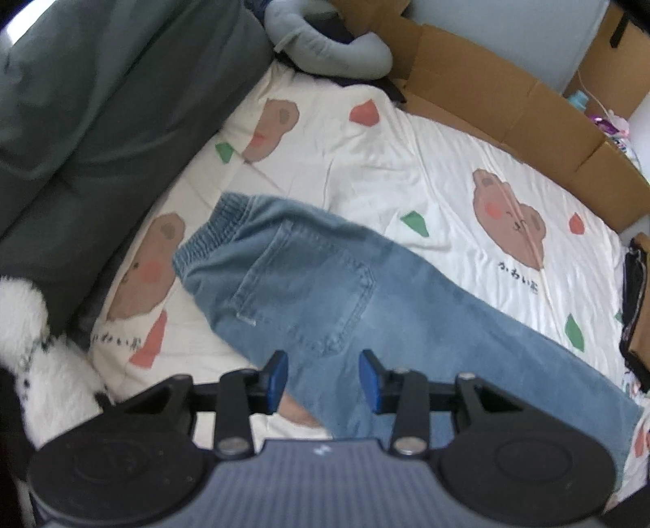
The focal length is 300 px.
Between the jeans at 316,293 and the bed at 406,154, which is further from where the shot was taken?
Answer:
bed
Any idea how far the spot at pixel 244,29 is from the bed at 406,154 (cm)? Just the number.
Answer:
40.3
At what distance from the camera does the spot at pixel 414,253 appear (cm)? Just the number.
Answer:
40.6
